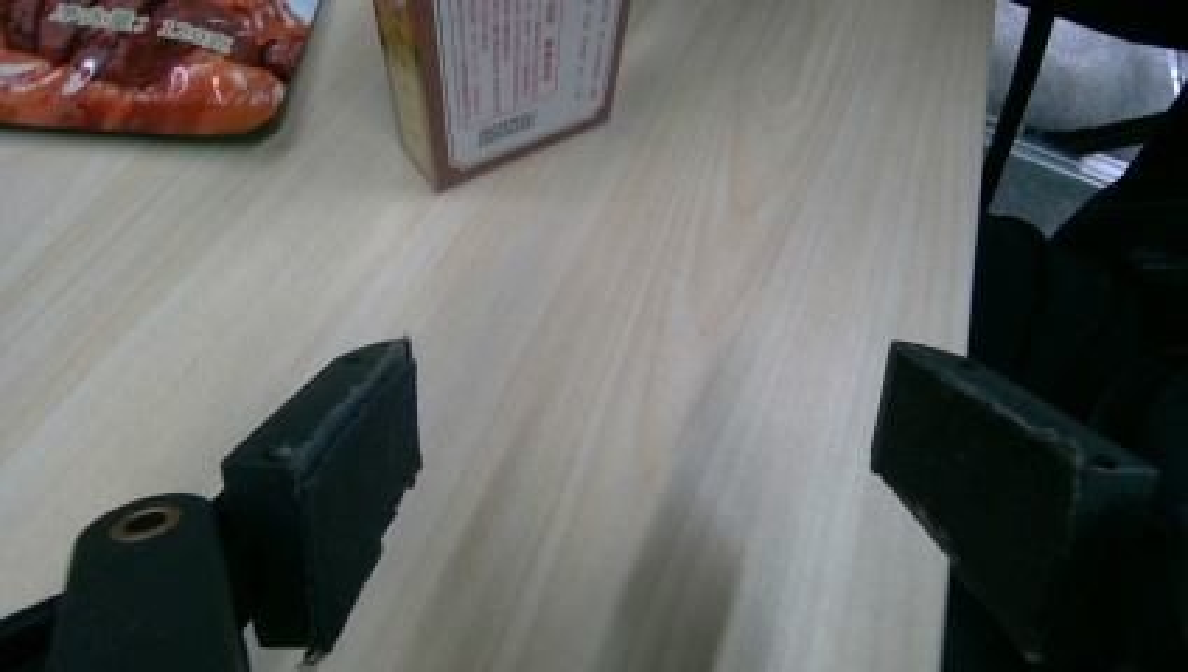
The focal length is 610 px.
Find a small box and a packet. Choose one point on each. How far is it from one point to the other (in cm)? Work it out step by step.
Small box: at (500, 63), depth: about 14.6 cm
Packet: at (116, 65), depth: about 16.3 cm
Offset across the image: about 10.7 cm
Depth offset = 16.3 - 14.6 = 1.7 cm
Total distance = sqrt(offset across the image^2 + depth offset^2) = sqrt(10.7^2 + 1.7^2) = 10.8 cm
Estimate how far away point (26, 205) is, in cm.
14.8
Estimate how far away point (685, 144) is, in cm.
18.6
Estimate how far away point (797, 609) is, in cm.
12.7
